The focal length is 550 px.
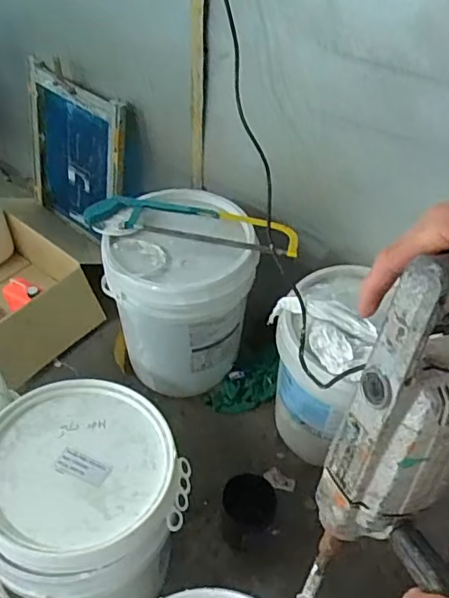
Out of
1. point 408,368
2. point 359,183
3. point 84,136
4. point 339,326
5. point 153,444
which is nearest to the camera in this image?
point 408,368

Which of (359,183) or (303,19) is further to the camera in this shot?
(359,183)

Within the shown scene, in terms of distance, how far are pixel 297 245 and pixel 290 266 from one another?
0.270 ft

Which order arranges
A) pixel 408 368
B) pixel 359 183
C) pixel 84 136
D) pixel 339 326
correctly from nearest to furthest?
1. pixel 408 368
2. pixel 339 326
3. pixel 359 183
4. pixel 84 136

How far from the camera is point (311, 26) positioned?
3.038 feet

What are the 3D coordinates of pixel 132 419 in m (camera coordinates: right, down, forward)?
(-0.152, 0.199, 0.904)

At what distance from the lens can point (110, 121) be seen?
1479 millimetres

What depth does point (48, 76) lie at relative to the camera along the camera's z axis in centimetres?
152.2

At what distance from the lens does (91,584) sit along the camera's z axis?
77.3 centimetres

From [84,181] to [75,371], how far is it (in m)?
0.587

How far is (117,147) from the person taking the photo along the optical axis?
5.118 feet

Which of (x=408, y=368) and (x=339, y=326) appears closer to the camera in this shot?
(x=408, y=368)

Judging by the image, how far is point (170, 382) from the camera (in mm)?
1343

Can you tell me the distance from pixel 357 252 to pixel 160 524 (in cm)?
72.5

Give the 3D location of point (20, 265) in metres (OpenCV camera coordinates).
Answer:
(-0.622, -0.102, 1.682)

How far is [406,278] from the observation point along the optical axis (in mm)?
343

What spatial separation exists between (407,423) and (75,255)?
1414 millimetres

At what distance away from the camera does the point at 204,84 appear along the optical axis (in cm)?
120.9

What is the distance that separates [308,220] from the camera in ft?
4.008

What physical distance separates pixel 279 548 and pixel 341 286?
1.846 ft

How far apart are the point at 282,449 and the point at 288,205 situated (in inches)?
22.95

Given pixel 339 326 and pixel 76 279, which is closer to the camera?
pixel 339 326

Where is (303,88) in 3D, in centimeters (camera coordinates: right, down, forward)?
(13.9, -37.2, 99.4)
